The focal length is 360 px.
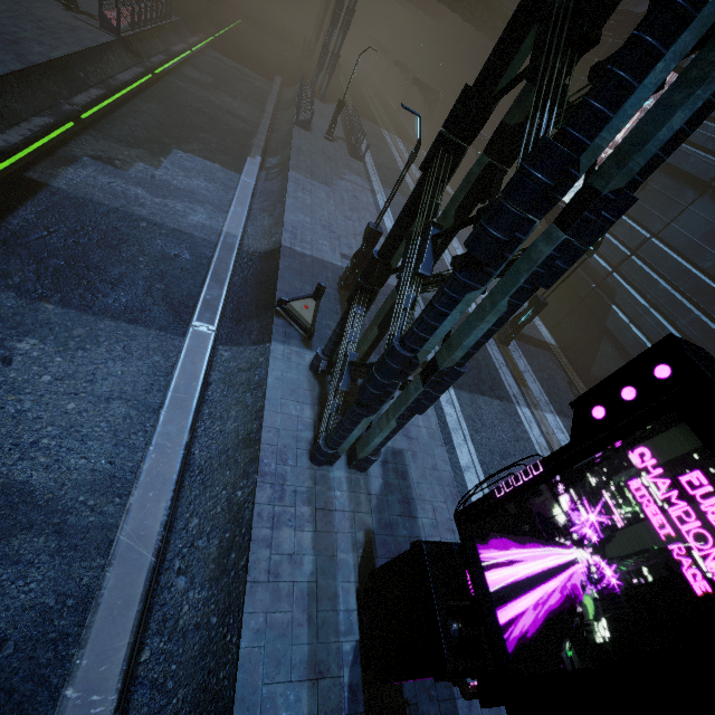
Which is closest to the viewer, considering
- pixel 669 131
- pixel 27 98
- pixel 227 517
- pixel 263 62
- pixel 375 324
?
pixel 669 131

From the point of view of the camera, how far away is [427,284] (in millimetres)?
7270

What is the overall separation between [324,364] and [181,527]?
4513 millimetres

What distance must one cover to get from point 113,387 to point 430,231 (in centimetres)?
747

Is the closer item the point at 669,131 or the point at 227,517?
the point at 669,131

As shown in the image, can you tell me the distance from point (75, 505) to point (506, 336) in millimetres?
14870

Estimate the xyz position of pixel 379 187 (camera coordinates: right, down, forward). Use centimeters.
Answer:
(140, -1094, 2295)

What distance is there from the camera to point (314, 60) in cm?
4719

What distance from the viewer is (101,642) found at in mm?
4840

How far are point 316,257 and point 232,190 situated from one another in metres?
6.34

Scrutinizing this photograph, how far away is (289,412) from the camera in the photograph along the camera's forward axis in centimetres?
827

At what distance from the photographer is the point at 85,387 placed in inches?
303

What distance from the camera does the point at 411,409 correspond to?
6.46 metres

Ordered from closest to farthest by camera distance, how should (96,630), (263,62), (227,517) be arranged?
(96,630) < (227,517) < (263,62)

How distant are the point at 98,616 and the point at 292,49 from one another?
6593cm

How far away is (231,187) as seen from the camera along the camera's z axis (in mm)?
16500

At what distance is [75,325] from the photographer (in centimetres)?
852

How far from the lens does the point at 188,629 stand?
5.65 meters

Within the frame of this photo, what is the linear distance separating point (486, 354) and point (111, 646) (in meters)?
13.4

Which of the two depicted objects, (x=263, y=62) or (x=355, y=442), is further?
(x=263, y=62)

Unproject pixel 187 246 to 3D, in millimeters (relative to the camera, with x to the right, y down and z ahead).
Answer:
(-5857, -3821, 12289)

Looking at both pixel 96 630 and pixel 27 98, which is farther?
pixel 27 98

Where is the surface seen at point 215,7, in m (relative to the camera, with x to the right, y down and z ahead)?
(-16.05, -39.46, 40.28)
